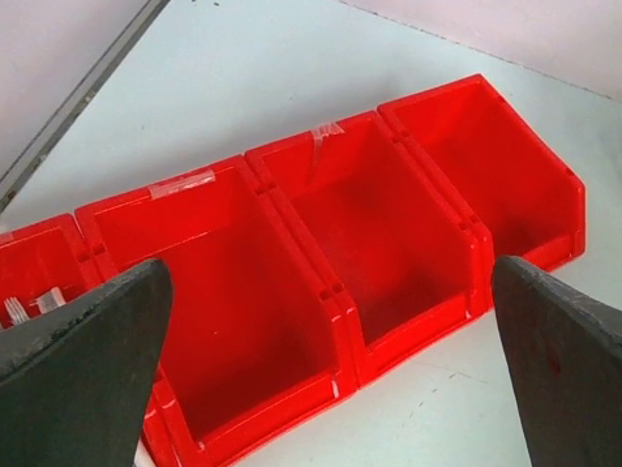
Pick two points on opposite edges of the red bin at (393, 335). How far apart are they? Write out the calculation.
True span ≈ 18.0 cm
Edge pixels: (332, 124), (436, 340)
Apparent span = √((436 − 332)² + (340 − 124)²) = 240 px
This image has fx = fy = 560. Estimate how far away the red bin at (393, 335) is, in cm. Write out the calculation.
Distance = focal length × true span ÷ apparent span = 560 × 18.0 ÷ 240 = 42.0 cm
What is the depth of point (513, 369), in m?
0.132
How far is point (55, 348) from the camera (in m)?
0.089
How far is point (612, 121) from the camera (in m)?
0.642
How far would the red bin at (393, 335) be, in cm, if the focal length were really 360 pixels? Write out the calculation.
Distance = focal length × true span ÷ apparent span = 360 × 18.0 ÷ 240 = 27.0 cm
